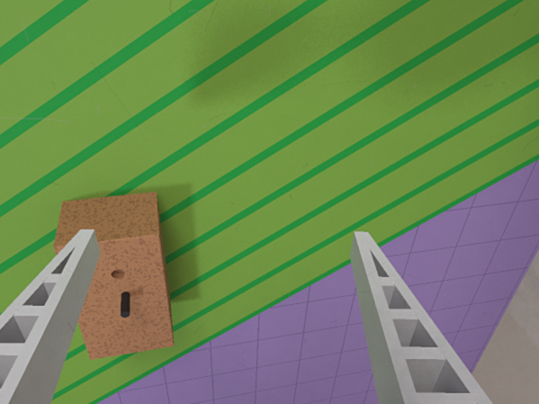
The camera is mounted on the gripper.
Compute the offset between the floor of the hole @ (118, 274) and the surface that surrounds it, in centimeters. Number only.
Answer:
0.4
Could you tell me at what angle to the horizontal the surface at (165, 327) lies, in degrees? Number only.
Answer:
0
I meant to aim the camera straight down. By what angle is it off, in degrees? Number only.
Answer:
41
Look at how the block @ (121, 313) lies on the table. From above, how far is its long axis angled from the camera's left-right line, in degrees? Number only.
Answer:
87
